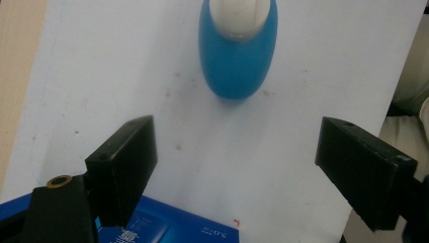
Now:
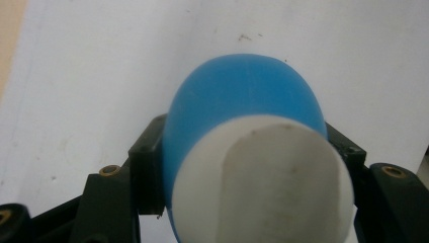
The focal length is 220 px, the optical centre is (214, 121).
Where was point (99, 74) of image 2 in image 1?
[113, 41]
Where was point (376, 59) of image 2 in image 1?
[349, 16]
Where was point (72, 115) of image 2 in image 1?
[91, 77]
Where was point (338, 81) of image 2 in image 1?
[317, 36]
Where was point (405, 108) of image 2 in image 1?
[376, 58]
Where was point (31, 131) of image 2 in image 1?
[57, 92]
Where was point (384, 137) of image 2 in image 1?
[360, 83]
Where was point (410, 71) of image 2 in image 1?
[378, 25]
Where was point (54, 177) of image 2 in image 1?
[76, 131]
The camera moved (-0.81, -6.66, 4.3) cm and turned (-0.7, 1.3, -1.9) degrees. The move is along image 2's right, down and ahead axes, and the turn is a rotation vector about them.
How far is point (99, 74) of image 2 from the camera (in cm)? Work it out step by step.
Same point in image 1: (113, 41)
Lens distortion: small
Corrected for the turn = (113, 41) rotated by (0.7, -1.3, 1.9) degrees = (109, 34)
Shift in y = 34 - 74 = -40 px
Pixels from centre = 34 - 121 = -87 px
Depth = (focal length * move down - pixels from centre * move ahead) / shift = (220 * (-6.66) - (-87) * 4.3) / (-40) = (-1465.2 - (-374.1)) / (-40) = -1091.1 / (-40) = 27.3 cm
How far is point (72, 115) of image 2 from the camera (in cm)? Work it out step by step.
Same point in image 1: (91, 77)
Lens distortion: small
Corrected for the turn = (91, 77) rotated by (0.7, -1.3, 1.9) degrees = (86, 69)
Shift in y = 69 - 115 = -46 px
Pixels from centre = 69 - 121 = -52 px
Depth = (focal length * move down - pixels from centre * move ahead) / shift = (220 * (-6.66) - (-52) * 4.3) / (-46) = (-1465.2 - (-223.6)) / (-46) = -1241.6 / (-46) = 27.0 cm
